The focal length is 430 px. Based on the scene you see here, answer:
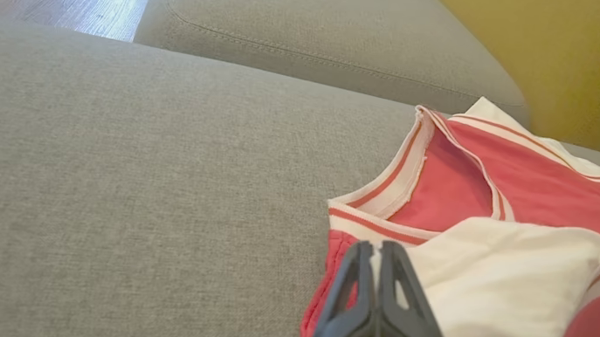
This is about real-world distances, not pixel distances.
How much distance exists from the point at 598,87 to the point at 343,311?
674 millimetres

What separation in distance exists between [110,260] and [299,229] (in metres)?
0.08

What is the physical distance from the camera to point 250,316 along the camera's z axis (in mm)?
165

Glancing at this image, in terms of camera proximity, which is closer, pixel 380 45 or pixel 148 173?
pixel 148 173

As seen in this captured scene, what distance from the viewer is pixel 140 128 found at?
0.822ft

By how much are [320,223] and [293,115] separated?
11.2 centimetres

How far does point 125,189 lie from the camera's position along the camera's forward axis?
0.21 metres

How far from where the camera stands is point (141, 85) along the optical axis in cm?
29.7

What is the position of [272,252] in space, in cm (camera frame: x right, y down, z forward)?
(-1.2, 3.8, 19.3)

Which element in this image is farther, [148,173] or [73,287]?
[148,173]

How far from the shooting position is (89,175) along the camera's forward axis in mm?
212

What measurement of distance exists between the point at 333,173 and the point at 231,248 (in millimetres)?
85

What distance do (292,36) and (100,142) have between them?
0.35 m

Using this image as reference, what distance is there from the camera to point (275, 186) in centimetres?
23.2

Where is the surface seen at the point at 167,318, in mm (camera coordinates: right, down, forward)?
(-48, 54, 159)

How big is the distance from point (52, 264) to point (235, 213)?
2.90 inches

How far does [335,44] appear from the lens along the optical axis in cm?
55.5

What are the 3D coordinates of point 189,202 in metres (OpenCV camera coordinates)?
(-0.051, 0.017, 0.209)

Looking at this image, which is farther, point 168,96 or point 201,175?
point 168,96

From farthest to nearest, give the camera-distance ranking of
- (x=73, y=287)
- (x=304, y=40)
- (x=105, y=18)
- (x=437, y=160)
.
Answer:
(x=105, y=18) → (x=304, y=40) → (x=437, y=160) → (x=73, y=287)

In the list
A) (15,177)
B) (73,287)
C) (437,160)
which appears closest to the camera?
(73,287)

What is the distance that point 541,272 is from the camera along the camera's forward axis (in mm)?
136

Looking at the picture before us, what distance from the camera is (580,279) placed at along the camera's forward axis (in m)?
0.14
